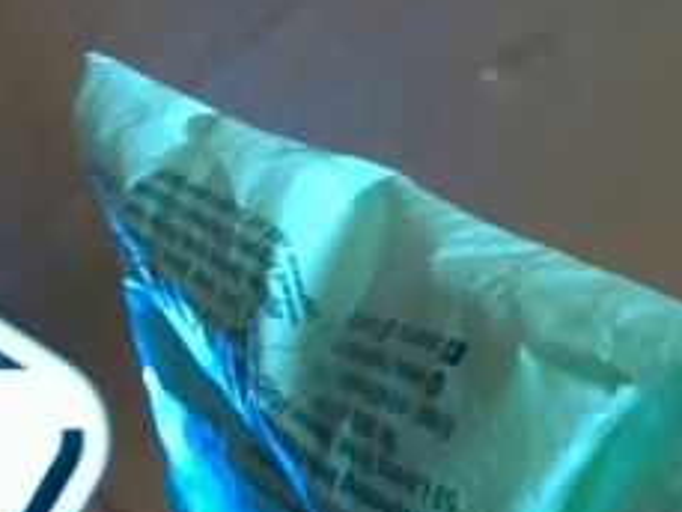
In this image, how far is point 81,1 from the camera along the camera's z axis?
258 millimetres

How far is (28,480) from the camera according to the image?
25.0 cm

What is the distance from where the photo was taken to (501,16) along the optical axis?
21.8 centimetres

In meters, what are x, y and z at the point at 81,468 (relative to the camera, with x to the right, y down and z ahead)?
(-0.064, 0.053, 0.257)

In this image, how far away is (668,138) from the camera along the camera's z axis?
218mm

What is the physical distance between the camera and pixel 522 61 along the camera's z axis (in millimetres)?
222

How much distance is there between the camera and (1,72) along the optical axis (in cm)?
28.0

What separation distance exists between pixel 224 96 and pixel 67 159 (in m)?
0.058

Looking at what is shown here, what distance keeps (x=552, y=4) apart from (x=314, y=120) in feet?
0.231

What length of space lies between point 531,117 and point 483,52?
20 millimetres

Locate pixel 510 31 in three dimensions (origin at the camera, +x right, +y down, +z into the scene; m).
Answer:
(0.040, -0.052, 0.219)

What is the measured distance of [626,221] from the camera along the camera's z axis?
23.4 cm

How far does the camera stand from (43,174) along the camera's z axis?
0.294 m

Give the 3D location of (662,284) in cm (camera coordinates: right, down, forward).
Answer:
(8.3, 0.7, 24.0)

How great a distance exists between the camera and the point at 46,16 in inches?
10.41

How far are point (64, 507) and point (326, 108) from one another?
118 mm

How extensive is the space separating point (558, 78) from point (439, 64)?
0.095ft
